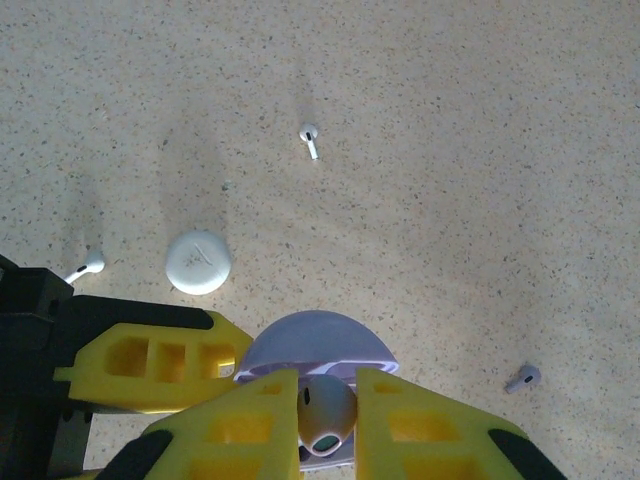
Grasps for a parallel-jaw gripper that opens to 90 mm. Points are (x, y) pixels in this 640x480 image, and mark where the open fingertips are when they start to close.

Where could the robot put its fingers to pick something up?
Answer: [[512, 356], [528, 400]]

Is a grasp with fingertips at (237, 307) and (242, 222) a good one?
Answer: No

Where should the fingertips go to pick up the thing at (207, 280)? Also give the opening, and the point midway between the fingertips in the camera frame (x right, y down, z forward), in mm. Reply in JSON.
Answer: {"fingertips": [[164, 296], [233, 234]], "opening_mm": 71, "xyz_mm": [-96, 16, 308]}

